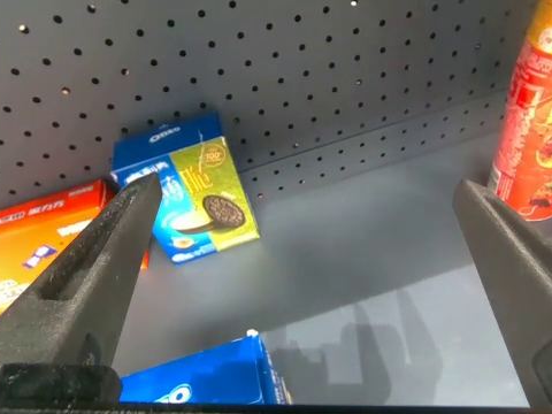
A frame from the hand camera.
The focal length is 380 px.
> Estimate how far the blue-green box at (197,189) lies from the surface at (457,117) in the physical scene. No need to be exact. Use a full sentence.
The segment joining the surface at (457,117) and the blue-green box at (197,189) has a length of 30 centimeters.
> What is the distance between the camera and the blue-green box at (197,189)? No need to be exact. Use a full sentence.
Looking through the camera, the blue-green box at (197,189) is about 34 centimeters away.
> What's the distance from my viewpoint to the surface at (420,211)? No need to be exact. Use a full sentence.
The depth at the surface at (420,211) is 41 centimeters.
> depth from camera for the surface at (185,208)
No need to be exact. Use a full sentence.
From the viewpoint of this photo, the surface at (185,208) is 35 centimeters away.
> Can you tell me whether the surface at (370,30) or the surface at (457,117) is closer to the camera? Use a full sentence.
In the comparison between the surface at (370,30) and the surface at (457,117), the closer to the camera is the surface at (370,30).
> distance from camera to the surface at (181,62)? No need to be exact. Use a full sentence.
The surface at (181,62) is at a depth of 32 centimeters.
